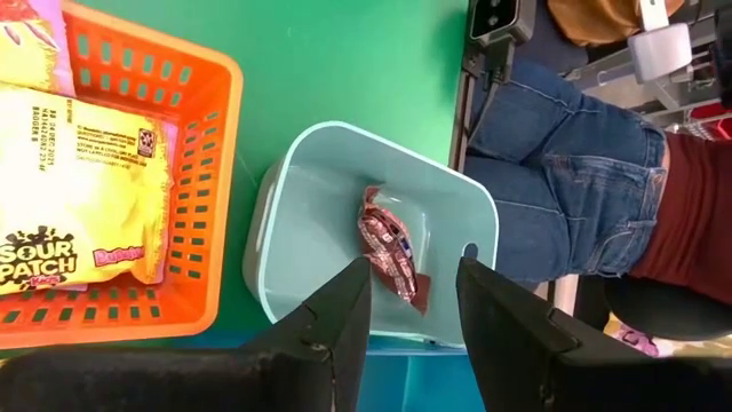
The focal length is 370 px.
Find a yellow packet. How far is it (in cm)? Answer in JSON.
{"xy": [85, 175], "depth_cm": 15.0}
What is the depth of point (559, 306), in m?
1.885
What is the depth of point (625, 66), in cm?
95.0
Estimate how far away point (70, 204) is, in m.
0.145
